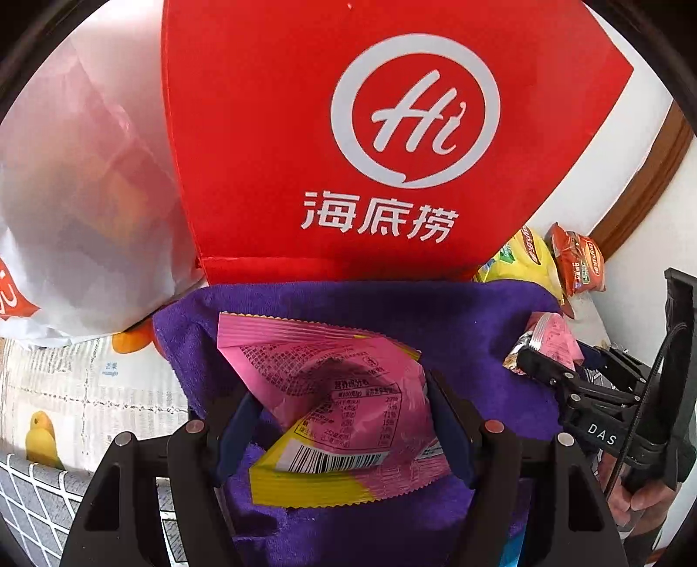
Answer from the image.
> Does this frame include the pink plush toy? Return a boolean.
false
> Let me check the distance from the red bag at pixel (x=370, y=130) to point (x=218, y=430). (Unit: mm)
roughly 130 mm
